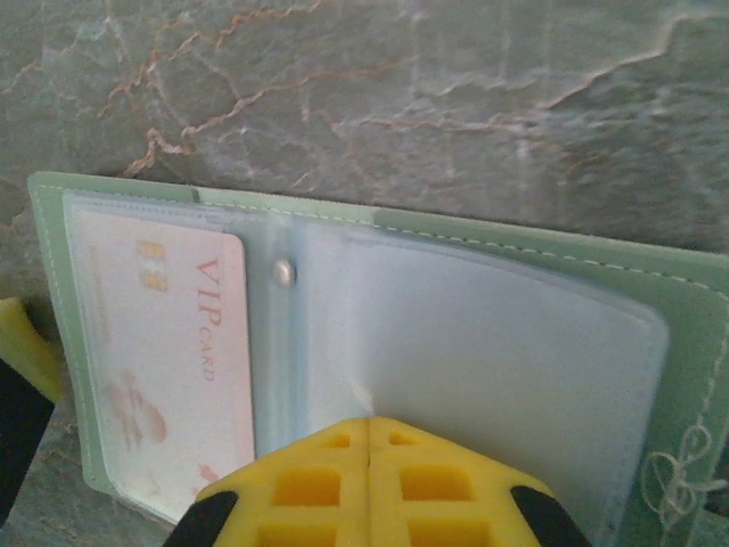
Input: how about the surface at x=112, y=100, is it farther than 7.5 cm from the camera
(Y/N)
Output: Y.
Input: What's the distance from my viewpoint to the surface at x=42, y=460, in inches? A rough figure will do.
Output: 7 in.
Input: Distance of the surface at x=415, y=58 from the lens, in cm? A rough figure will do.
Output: 8 cm.
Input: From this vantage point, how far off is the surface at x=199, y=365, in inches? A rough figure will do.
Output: 5 in.
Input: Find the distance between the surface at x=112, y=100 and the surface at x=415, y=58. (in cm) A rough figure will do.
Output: 8 cm.
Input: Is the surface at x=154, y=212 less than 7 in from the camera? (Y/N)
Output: Y.
